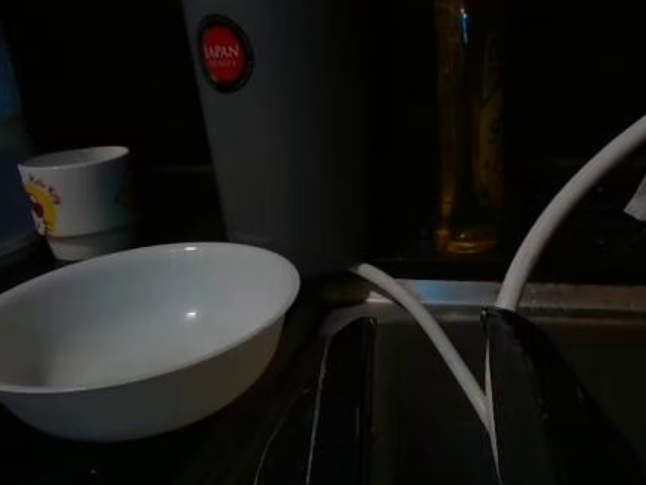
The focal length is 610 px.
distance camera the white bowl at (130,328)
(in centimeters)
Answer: Depth: 36.1 cm.
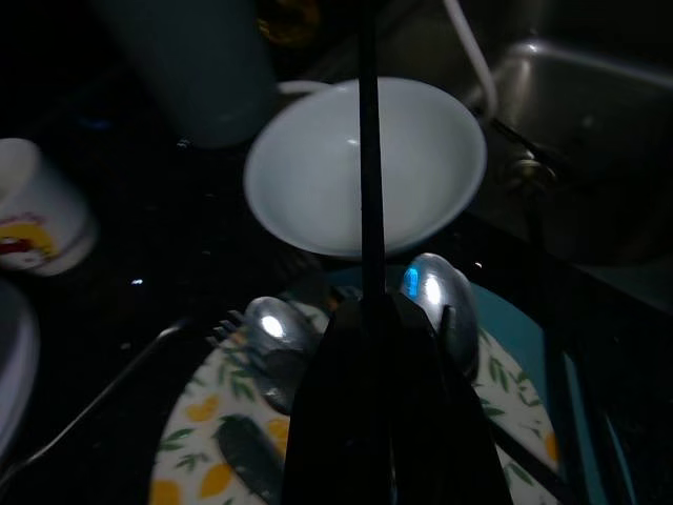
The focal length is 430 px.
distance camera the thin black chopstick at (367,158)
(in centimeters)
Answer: Depth: 11.9 cm.
